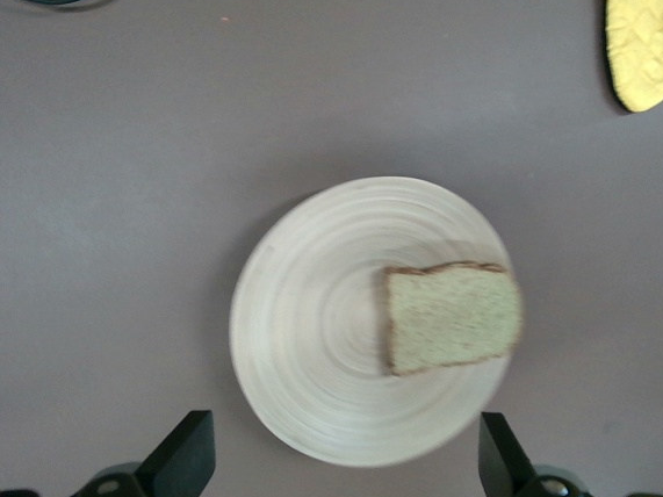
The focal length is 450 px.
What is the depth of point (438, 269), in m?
0.47
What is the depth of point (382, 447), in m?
0.48
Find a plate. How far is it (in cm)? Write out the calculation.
Position in the image: (308, 316)
Edge pixels: (370, 179), (370, 466)
Span in the image = 466 - 179 = 287 px
Physical span: about 29.7 cm
Depth = focal length * physical span / span in the image = 450 * 29.7 / 287 = 46.6 cm
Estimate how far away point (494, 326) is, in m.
0.48
